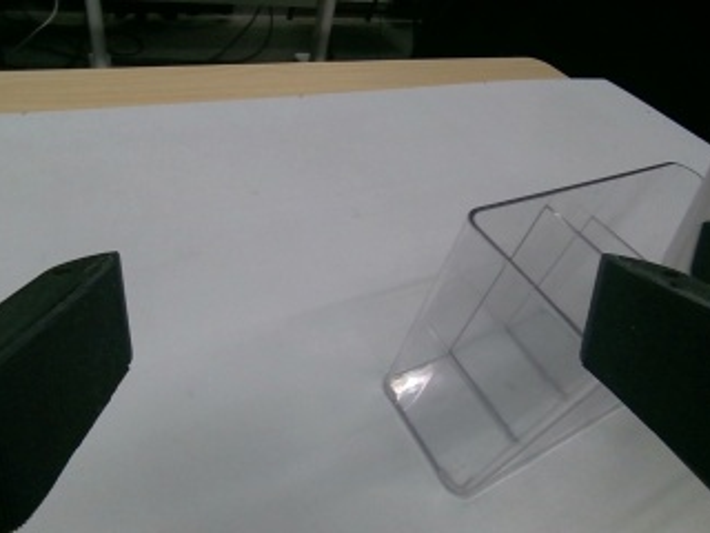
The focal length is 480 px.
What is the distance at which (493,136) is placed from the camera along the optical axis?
1.363 ft

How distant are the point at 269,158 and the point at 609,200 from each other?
0.207 meters

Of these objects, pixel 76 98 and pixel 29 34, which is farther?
pixel 29 34

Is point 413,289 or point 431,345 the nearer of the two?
point 431,345

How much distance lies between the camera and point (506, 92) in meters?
0.486

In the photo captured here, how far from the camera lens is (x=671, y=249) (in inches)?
7.80

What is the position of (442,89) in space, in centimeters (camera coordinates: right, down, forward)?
(8.1, -16.6, 45.9)

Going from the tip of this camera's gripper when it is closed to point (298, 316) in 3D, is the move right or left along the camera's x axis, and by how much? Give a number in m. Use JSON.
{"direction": "left", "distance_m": 0.031}

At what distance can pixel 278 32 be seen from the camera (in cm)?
196.5

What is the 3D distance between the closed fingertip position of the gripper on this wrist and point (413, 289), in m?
0.163

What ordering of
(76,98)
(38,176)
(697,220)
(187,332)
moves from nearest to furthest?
(697,220) < (187,332) < (38,176) < (76,98)

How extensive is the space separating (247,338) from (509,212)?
0.426 feet

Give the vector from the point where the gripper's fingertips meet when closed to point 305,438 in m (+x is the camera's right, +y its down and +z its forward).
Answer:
(-0.024, 0.070, 0.087)

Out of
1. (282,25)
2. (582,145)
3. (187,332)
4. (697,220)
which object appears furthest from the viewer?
(282,25)

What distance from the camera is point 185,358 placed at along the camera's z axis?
211 mm

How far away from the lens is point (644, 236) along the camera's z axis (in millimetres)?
230

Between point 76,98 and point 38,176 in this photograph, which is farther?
point 76,98

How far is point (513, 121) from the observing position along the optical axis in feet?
1.459

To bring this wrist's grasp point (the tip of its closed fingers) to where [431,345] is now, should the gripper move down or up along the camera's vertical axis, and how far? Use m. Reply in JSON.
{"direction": "down", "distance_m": 0.030}

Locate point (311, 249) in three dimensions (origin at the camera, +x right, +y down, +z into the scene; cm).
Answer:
(-2.5, -1.0, 27.5)

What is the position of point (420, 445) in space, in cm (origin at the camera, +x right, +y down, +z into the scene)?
(2.8, 7.7, 21.0)

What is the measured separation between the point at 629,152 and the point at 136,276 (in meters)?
0.438

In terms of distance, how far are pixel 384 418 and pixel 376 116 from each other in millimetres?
262

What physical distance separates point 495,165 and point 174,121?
9.59 inches

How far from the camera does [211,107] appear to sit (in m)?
0.353

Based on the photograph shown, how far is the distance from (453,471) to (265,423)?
8.1 centimetres

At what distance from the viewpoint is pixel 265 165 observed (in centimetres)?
31.9
